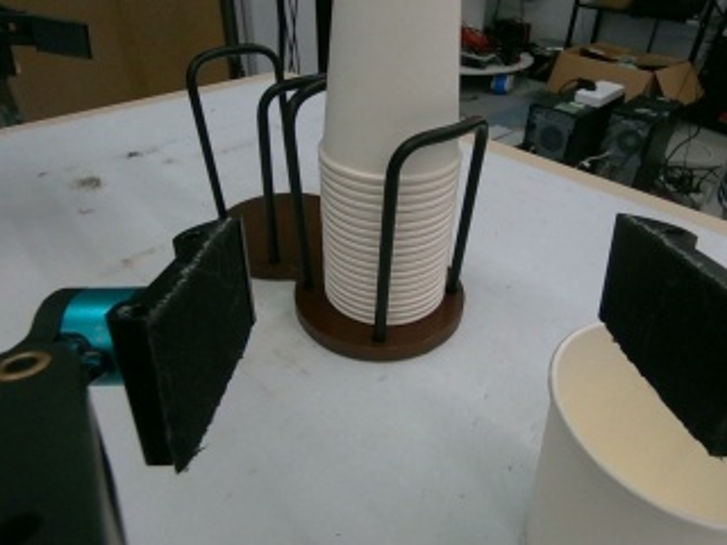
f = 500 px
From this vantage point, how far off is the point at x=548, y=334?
297 mm

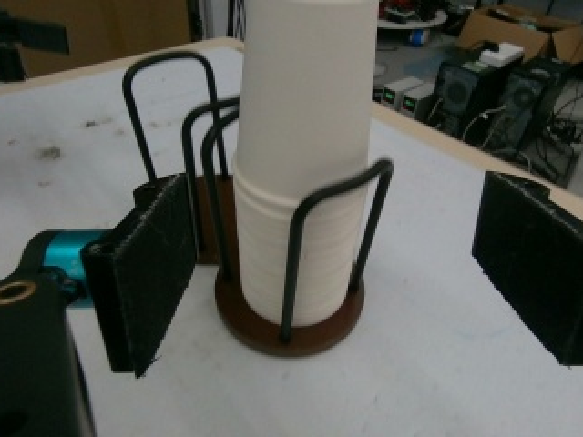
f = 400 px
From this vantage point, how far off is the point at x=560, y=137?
1748 mm

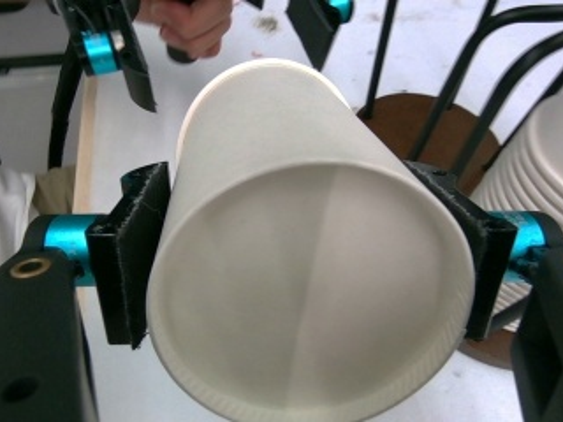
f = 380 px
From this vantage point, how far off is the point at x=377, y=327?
80 mm

